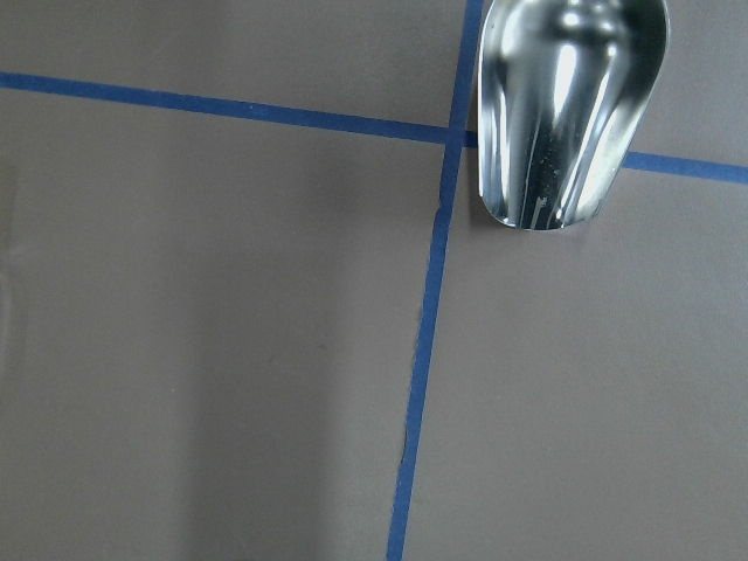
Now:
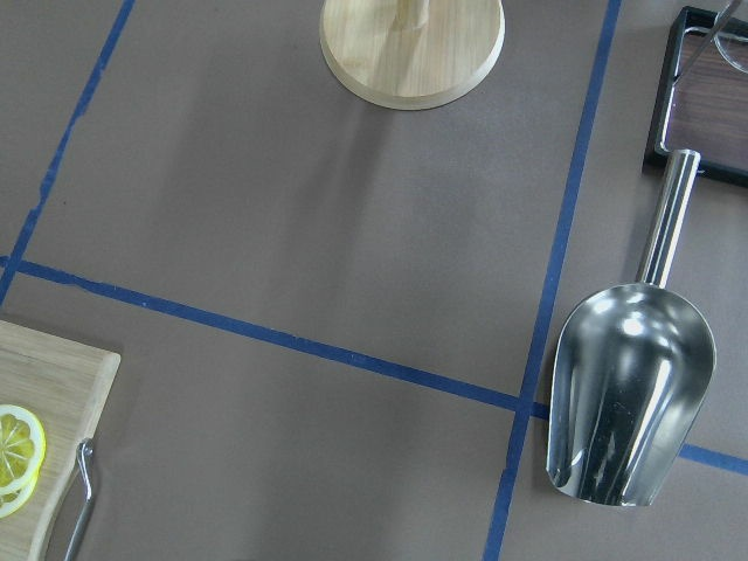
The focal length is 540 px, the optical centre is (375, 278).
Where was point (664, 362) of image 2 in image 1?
[608, 53]
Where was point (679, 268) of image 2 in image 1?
out of view
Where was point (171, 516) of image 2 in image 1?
[81, 309]
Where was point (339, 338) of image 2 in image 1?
[233, 89]
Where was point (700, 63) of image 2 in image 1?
out of view
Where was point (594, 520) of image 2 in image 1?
[539, 249]
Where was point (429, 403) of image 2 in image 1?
[346, 149]
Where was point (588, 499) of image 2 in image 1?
[530, 227]
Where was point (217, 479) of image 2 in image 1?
[124, 265]
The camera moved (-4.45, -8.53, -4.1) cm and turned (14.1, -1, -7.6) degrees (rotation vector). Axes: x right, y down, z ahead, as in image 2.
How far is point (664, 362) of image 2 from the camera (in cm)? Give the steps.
Match in image 1: (608, 53)
Lens distortion: small
Without the rotation = (608, 53) rotated by (-14.1, 1, 7.6) degrees = (623, 226)
Shift in y = 226 - 362 = -136 px
Pixels from centre = 226 - 278 = -52 px
Depth = (focal length * move down - pixels from centre * move ahead) / shift = (540 * (-8.53) - (-52) * (-4.1)) / (-136) = (-4606.2 - 213.2) / (-136) = -4819.4 / (-136) = 35.4 cm
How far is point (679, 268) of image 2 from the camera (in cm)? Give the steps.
Match in image 1: out of view, so can't triangulate
Depth ~ 39.5 cm
